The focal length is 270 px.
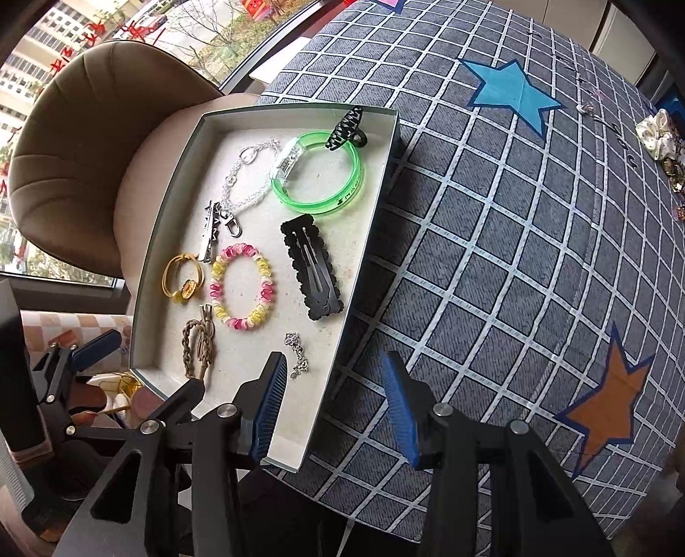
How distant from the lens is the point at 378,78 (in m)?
0.227

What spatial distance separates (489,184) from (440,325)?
0.124m

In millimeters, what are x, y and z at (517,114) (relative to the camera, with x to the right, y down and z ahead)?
(178, -168, 191)

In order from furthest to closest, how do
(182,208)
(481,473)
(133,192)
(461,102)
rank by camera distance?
(133,192)
(182,208)
(461,102)
(481,473)

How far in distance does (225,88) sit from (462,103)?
1.003m

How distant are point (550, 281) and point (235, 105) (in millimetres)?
574

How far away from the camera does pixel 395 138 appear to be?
18.8cm

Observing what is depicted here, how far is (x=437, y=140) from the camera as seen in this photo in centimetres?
20.7

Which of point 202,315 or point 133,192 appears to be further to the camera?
point 133,192

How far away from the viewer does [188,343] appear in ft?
0.737

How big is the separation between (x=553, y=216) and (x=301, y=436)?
289 mm

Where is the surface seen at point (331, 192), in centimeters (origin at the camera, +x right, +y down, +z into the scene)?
(-0.9, -7.1, 21.6)

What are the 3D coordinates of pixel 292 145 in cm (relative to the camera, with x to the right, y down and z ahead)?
(-4.3, -11.8, 21.5)

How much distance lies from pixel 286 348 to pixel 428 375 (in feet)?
0.371

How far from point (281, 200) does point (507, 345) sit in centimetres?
21.2

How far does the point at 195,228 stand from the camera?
0.244 meters

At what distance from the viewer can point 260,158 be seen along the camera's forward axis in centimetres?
23.6

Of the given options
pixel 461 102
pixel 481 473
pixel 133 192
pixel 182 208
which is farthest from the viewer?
pixel 133 192

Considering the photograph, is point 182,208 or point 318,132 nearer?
point 318,132

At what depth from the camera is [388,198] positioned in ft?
0.687

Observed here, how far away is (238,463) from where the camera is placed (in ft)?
0.198

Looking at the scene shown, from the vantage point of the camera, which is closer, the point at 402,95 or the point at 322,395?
the point at 322,395

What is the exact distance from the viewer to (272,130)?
0.240 metres
